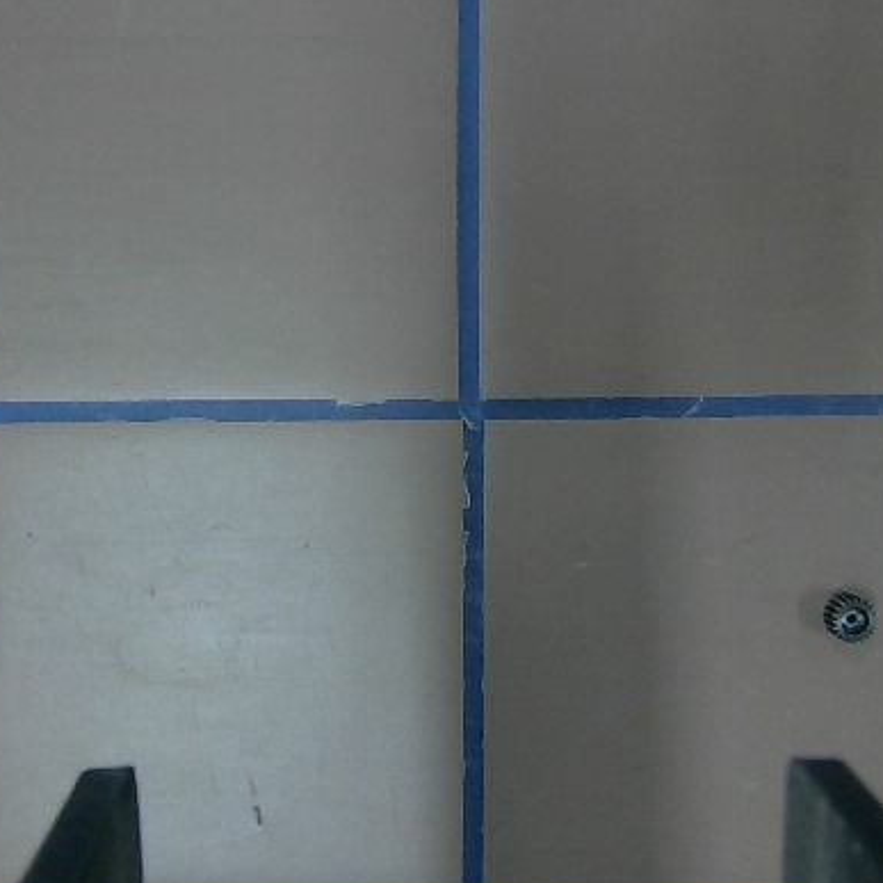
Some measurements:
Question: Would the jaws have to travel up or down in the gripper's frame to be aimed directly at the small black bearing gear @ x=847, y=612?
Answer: down

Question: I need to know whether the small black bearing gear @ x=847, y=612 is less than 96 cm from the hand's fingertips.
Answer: yes

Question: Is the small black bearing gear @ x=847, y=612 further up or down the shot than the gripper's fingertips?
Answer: up

